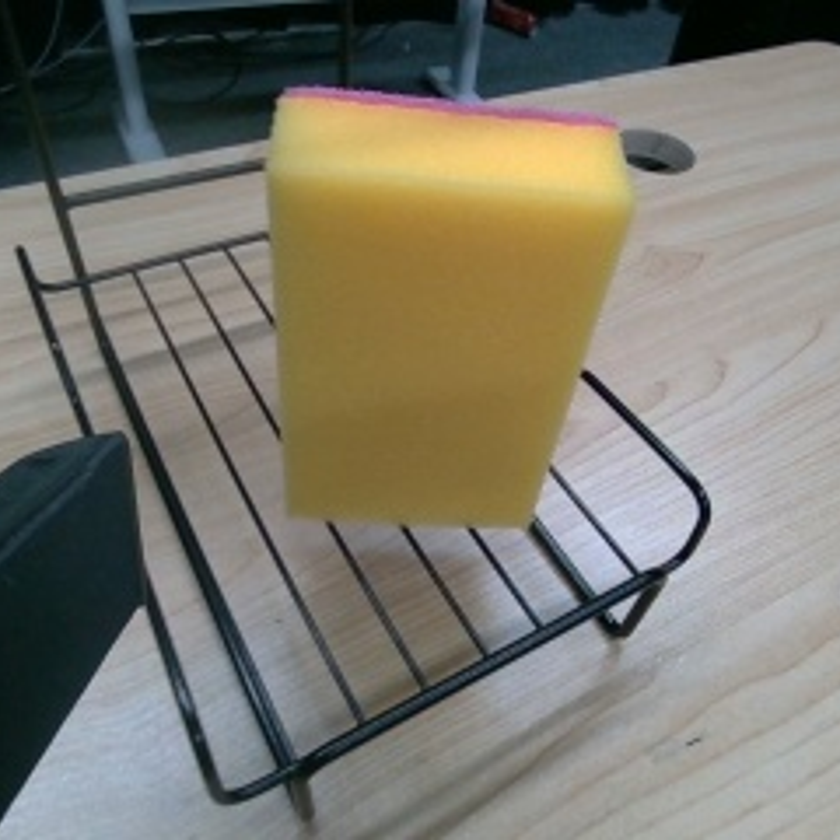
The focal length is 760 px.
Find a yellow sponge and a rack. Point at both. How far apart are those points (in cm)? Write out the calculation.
Yellow sponge: pixel (449, 208), depth ≈ 14.1 cm
Rack: pixel (369, 617), depth ≈ 23.7 cm
Difference across the image ≈ 10.3 cm
Depth difference = 23.7 − 14.1 = 9.6 cm
Straight-line distance = √(difference across the image² + depth difference²) = √(10.3² + 9.6²) = 14.1 cm
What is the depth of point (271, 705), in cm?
21.5
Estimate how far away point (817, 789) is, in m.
0.212
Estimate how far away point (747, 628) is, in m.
0.243
